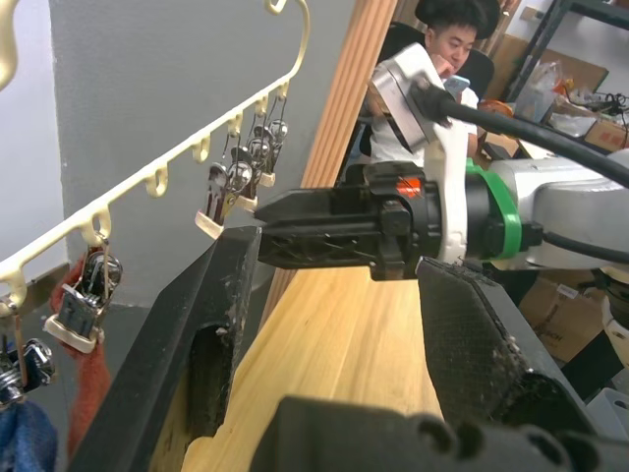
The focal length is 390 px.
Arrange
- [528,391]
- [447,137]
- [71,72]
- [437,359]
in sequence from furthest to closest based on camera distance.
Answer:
[71,72], [447,137], [437,359], [528,391]

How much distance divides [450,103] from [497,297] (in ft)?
0.354

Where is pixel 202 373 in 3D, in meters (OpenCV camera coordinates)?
(-0.019, 0.023, 0.065)

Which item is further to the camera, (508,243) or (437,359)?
(508,243)

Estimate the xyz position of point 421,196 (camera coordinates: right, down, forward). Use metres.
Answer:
(0.050, -0.018, 0.184)

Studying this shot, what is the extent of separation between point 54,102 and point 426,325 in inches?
43.31

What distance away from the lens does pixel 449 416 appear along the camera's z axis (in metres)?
0.078

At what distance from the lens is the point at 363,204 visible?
19.2 cm

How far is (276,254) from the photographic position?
7.38 inches

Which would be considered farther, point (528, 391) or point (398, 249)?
point (398, 249)

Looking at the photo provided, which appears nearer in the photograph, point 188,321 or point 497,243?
point 188,321

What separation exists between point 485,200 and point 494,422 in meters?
0.144

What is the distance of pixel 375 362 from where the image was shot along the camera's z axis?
1.505 ft

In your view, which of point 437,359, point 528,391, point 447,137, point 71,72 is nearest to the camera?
point 528,391

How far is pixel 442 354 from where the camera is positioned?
86 mm

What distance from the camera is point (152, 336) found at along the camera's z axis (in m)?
0.061

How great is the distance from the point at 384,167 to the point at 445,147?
0.032 meters

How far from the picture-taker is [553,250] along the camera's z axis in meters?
0.198

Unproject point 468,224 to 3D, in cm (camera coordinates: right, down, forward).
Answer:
(7.5, -0.5, 18.9)

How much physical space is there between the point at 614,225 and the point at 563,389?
0.166 metres

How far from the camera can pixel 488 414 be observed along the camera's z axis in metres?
0.066

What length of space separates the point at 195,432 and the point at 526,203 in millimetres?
190

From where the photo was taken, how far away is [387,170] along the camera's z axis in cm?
19.4
